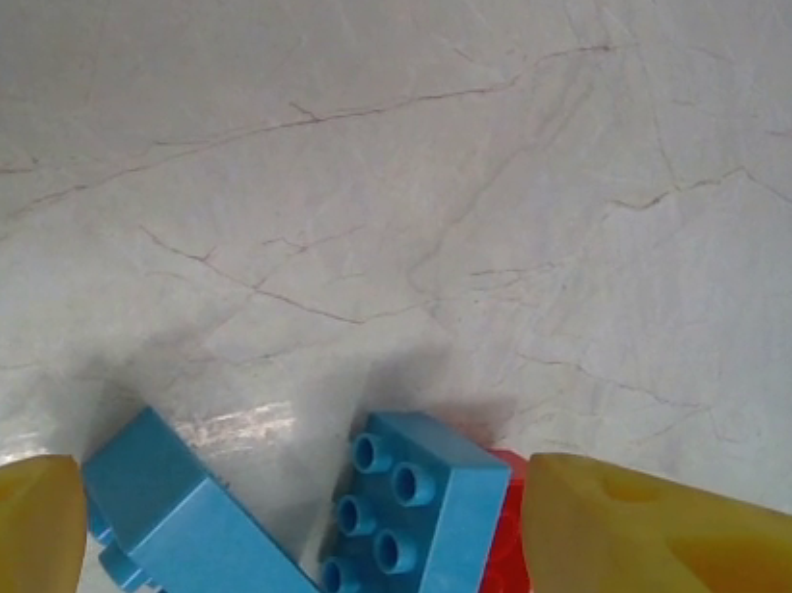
Distance between end-effector fingertips and the red brick @ (500, 584), in centimeters? -> Roughly 13.0 centimetres.
